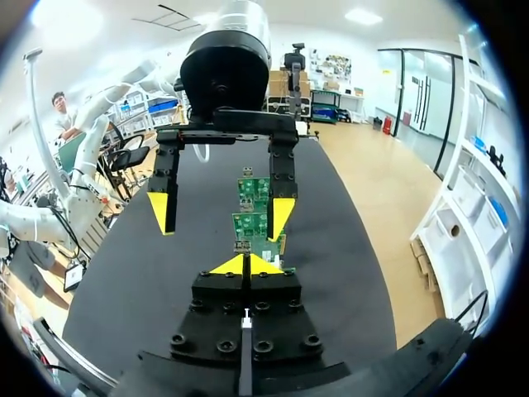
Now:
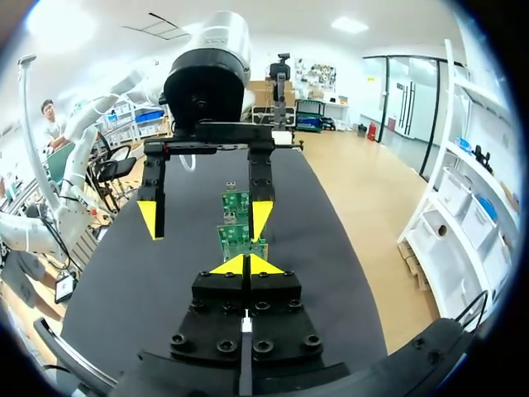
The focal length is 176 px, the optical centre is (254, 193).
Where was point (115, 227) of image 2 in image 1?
[124, 218]
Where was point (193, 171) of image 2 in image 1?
[207, 162]
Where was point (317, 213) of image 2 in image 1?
[335, 205]
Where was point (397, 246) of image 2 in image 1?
[410, 243]
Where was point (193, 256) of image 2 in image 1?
[205, 246]
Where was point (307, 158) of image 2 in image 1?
[325, 149]
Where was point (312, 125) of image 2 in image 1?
[327, 116]
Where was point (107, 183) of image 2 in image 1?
[119, 172]
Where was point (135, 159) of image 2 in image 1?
[148, 148]
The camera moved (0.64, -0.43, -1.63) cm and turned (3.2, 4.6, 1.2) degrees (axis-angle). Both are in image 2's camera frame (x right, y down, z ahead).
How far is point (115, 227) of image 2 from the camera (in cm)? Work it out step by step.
Match in image 1: (124, 218)
Lens distortion: too large to triangulate
Depth by eye: about 40.9 cm
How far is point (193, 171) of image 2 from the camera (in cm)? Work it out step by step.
Match in image 1: (207, 162)
Lens distortion: small
Without the rotation = (207, 162) rotated by (-3.2, -4.6, -1.2) degrees = (191, 173)
Disparity in x = 191 - 193 = -2 px, too small to triangulate
Depth by eye: about 66.4 cm
